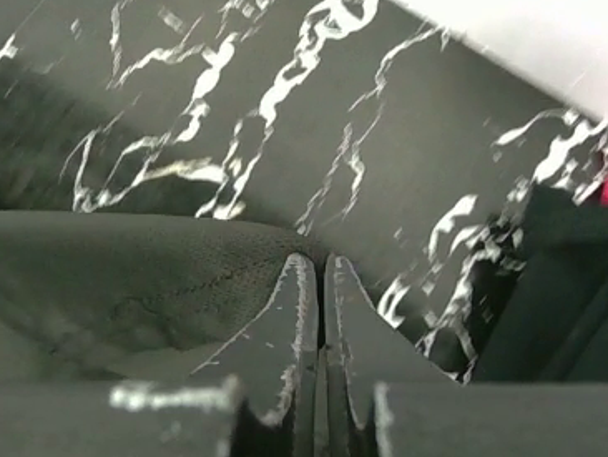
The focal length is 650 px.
distance from camera to the surface at x=436, y=388: 35 mm.
the surface at x=19, y=359 camera distance: 276 mm.
depth of the surface at x=487, y=2: 293 mm.
Distance (the surface at x=291, y=22, the surface at x=19, y=359): 199 mm.
range to the surface at x=456, y=296: 301 mm.
lens-to-surface at x=291, y=22 distance: 324 mm.
the surface at x=462, y=190 camera distance: 310 mm.
measured depth of the surface at x=97, y=366: 278 mm.
